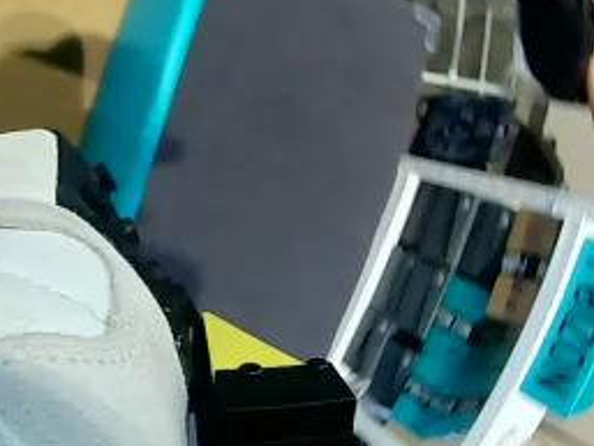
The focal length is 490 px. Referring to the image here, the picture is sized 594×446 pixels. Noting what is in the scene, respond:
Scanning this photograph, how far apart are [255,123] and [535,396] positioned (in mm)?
1019

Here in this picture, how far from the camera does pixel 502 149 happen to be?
141.3cm

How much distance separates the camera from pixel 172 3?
0.743 ft

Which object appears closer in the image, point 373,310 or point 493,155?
point 493,155

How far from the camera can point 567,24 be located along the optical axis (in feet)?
3.021

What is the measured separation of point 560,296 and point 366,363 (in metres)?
0.661

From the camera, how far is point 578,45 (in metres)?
0.945

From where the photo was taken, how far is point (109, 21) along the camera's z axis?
31.1cm

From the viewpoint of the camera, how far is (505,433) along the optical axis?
1.126 meters

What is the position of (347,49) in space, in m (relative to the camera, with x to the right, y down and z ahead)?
(0.053, -0.161, 0.442)

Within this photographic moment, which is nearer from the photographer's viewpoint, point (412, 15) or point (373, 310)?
point (412, 15)

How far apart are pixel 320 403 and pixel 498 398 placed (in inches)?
45.97

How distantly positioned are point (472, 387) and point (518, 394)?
23.9cm

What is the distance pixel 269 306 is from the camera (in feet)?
1.548

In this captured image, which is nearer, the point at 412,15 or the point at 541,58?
the point at 412,15

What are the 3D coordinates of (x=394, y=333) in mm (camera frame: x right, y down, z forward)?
(303, 337, 1437)

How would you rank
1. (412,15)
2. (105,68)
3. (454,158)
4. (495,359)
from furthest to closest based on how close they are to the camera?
(454,158)
(495,359)
(412,15)
(105,68)

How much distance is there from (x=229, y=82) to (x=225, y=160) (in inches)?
2.59

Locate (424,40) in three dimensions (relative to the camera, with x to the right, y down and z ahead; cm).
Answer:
(14.8, -19.0, 49.7)

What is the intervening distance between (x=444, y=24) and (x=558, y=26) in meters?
0.617

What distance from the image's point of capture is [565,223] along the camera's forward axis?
3.443 feet

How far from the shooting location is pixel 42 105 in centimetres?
30.3

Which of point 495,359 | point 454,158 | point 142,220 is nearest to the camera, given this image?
point 142,220
